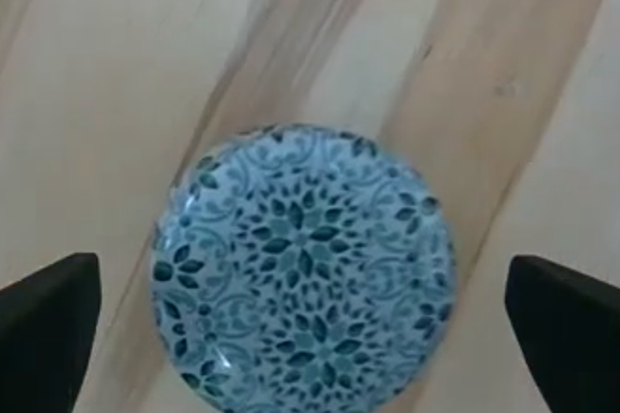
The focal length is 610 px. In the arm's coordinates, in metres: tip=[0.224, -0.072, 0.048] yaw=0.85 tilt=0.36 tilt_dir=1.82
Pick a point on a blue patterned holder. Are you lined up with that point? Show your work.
Blue patterned holder: pixel (304, 280)
Where the gripper would land: (269, 251)
Error right in the image ≈ 0.008 m
Error up in the image ≈ -0.006 m
Image right, in the arm's axes = (cos(yaw), sin(yaw)) = (cos(0.85), sin(0.85)) = (0.660, 0.751)
Image up, in the arm's axes = (-sin(yaw), cos(yaw)) = (-0.751, 0.660)
Move = error right × image right + error up × image up = 0.008 × (0.660, 0.751) + (-0.006) × (-0.751, 0.660) = (0.010, 0.002) m
Goal = tip + move = (0.224, -0.072) + (0.010, 0.002) = (0.234, -0.070) m
Length of the move = √(0.010² + 0.002²) = 0.010 m
Lined up (within 0.02 m)? 0.010 < 0.02, so yes
